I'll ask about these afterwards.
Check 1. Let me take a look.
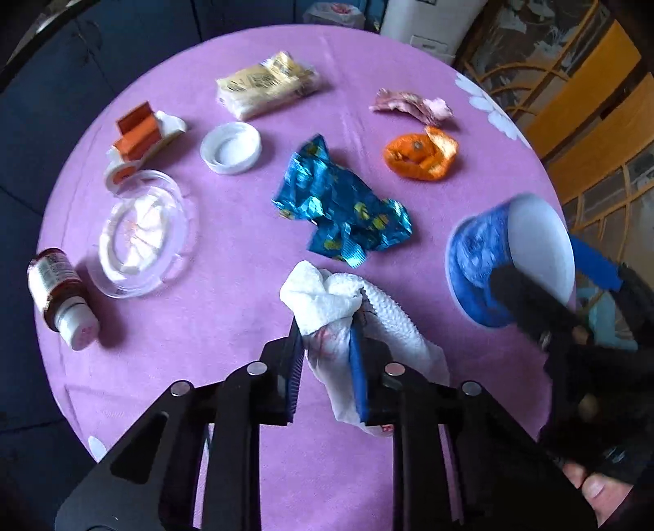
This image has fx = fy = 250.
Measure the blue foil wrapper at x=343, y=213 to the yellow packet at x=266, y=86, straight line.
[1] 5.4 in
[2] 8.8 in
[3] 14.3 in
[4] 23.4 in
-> 1
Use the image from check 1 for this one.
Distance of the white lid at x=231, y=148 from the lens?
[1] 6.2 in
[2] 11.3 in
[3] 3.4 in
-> 1
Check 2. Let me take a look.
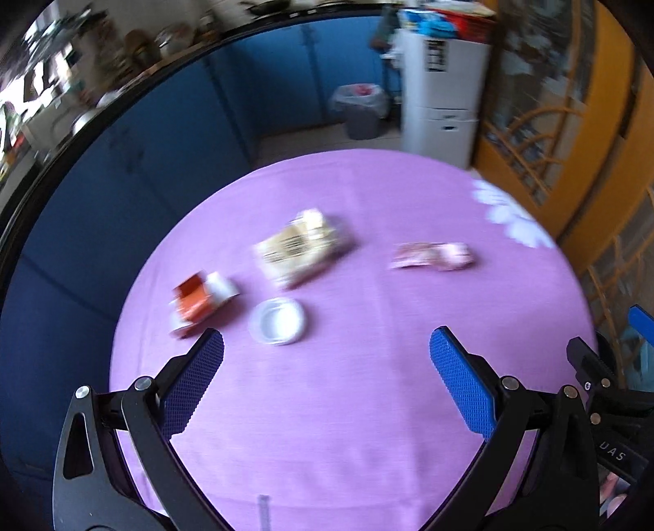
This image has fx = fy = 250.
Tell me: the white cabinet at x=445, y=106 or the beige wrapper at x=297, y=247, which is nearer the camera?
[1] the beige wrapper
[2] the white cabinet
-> 1
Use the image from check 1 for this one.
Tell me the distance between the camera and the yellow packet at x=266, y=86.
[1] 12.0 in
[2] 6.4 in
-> 2
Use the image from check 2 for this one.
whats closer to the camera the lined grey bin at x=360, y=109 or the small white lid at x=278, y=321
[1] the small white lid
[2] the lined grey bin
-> 1
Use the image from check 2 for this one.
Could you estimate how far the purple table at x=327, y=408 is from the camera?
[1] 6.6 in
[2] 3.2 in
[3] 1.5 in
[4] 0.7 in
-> 1
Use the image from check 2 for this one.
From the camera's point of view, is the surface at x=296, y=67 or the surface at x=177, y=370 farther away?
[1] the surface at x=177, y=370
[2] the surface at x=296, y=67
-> 2
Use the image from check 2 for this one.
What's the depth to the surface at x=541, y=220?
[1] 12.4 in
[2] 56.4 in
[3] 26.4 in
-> 3
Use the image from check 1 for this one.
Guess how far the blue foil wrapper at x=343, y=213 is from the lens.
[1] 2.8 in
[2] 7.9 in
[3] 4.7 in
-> 3
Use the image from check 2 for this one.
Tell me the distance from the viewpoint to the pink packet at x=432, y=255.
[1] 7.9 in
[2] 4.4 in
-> 1
